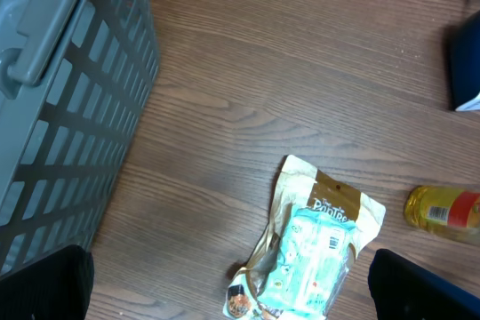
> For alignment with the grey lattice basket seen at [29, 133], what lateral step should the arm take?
9.5cm left
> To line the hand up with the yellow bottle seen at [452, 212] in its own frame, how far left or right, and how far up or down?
25.6cm right / 12.2cm down
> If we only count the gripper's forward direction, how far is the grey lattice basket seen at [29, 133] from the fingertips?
roughly 6.1cm
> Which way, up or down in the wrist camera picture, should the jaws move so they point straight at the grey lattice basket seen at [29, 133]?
up
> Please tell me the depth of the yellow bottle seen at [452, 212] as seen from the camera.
roughly 32.3cm
